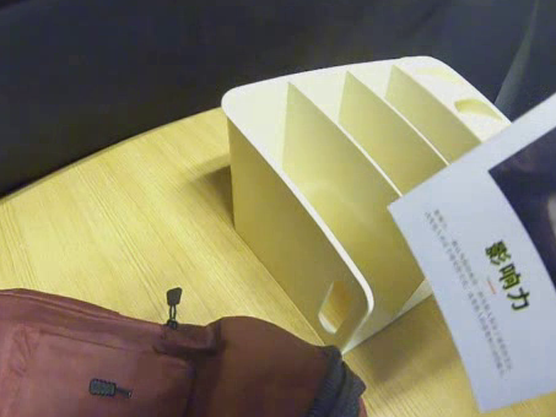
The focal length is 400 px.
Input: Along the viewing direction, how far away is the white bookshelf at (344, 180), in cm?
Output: 38.5 centimetres.
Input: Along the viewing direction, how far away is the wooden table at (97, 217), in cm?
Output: 46.0 centimetres.
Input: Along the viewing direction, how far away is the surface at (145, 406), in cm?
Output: 26.1 centimetres.
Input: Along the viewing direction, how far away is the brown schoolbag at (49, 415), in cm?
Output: 24.1 centimetres.
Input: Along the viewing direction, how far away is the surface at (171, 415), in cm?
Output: 25.7 centimetres.
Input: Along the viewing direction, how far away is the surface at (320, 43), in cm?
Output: 57.3 centimetres.
